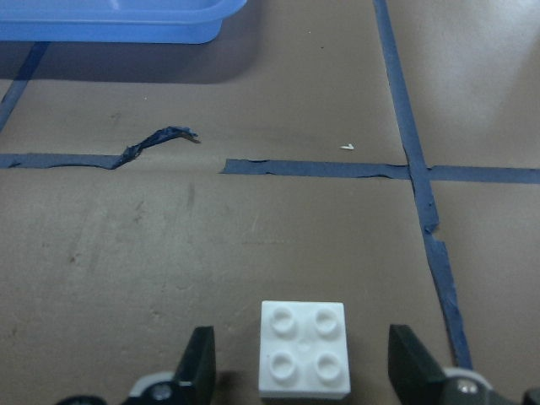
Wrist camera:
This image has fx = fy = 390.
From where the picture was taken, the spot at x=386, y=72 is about 0.257 m away.
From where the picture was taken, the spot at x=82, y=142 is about 0.221 m away.
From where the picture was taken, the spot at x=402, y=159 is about 0.217 m away.
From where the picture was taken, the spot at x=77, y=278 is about 0.177 m away.
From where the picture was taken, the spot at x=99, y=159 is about 0.213 m away.
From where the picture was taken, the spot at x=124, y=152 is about 0.214 m away.
